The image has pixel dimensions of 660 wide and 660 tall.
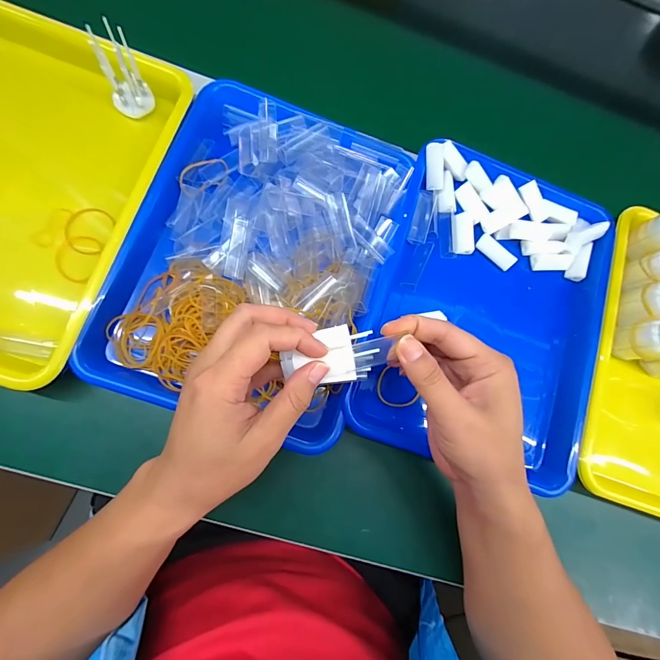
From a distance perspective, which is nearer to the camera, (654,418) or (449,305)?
(449,305)

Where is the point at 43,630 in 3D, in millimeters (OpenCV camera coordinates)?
(-199, 208, 248)

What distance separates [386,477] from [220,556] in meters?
0.228

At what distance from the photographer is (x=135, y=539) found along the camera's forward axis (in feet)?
0.793

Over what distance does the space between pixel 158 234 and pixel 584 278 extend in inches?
18.38

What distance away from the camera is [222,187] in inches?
14.44

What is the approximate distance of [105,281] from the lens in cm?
31.8

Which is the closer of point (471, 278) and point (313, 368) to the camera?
point (313, 368)

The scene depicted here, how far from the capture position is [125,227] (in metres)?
0.325

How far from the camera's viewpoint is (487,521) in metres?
0.271

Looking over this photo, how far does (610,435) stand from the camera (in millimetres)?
514

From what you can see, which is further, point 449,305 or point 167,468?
point 449,305

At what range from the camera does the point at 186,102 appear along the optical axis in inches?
14.15

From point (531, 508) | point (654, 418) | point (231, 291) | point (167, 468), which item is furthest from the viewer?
point (654, 418)

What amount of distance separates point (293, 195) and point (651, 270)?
0.392 meters

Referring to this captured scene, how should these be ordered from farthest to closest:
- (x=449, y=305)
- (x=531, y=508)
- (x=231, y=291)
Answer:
(x=449, y=305) → (x=231, y=291) → (x=531, y=508)

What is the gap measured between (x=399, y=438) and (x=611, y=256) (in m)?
0.321

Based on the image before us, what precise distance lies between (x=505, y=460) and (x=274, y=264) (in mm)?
262

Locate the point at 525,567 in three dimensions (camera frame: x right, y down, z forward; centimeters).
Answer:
(14.6, 17.7, 26.6)

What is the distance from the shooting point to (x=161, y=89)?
36.7 centimetres

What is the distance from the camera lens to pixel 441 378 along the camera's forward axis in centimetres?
25.4

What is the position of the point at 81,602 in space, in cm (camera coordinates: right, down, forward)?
(-17.4, 19.1, 25.1)

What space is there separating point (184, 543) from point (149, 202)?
0.396m
